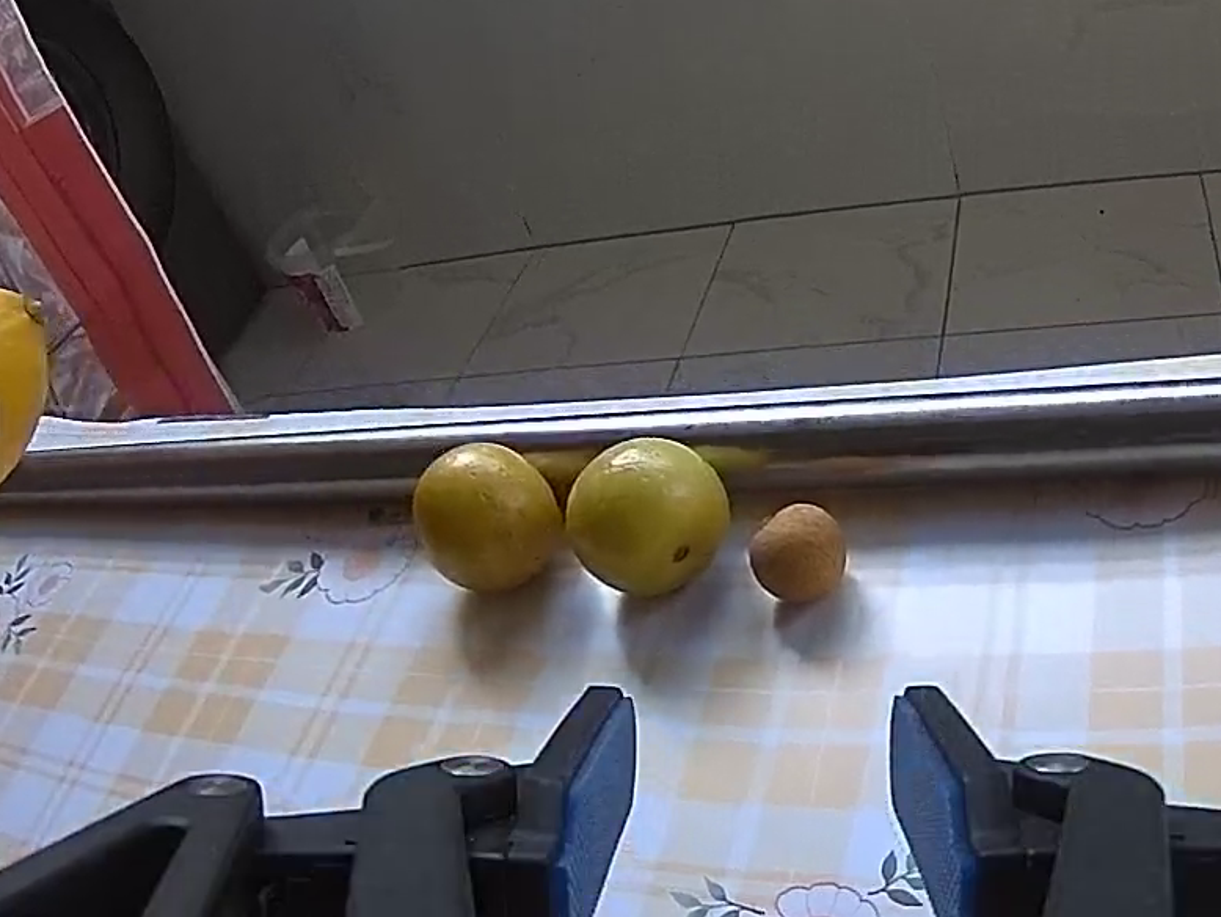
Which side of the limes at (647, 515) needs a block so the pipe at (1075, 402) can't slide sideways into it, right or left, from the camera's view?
right
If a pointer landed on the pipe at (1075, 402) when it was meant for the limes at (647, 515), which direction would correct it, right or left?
left
